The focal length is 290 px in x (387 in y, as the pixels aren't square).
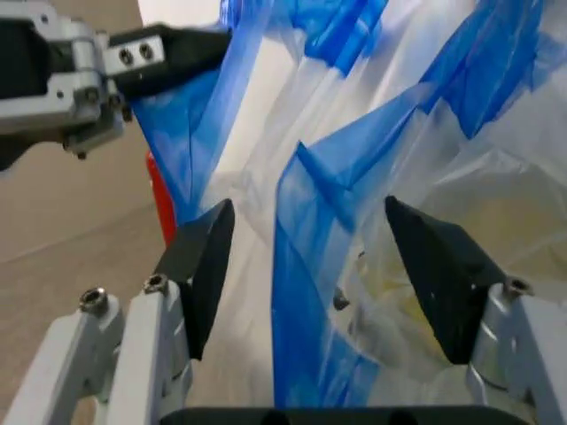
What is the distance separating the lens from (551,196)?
0.175 meters

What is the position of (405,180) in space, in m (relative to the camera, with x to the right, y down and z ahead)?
(0.098, -0.021, 0.225)

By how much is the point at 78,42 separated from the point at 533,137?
254 millimetres

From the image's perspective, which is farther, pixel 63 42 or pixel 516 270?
pixel 516 270

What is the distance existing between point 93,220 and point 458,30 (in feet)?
6.789

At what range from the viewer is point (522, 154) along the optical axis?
0.181 meters

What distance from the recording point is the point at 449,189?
207 millimetres

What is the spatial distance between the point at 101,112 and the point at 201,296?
11.9cm

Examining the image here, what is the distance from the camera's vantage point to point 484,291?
0.081 meters

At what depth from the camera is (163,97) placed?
152 millimetres

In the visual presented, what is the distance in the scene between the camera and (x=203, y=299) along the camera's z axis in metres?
0.095

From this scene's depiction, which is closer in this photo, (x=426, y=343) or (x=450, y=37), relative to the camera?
(x=450, y=37)

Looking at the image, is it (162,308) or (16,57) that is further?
(16,57)

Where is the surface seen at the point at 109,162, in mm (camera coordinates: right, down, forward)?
(-1084, -255, 1800)

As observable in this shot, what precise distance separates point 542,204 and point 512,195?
0.61 inches

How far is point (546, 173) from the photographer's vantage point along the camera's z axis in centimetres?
17.5

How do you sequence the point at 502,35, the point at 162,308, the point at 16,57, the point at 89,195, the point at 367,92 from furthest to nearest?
the point at 89,195, the point at 367,92, the point at 502,35, the point at 16,57, the point at 162,308

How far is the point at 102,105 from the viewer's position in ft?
0.512

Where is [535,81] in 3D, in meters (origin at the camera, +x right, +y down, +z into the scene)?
(0.150, -0.060, 0.167)

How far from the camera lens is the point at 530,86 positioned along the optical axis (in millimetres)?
169

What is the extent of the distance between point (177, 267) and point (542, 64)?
0.693 feet

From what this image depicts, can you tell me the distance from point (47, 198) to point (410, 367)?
202.8 centimetres

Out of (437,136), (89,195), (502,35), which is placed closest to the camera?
(502,35)
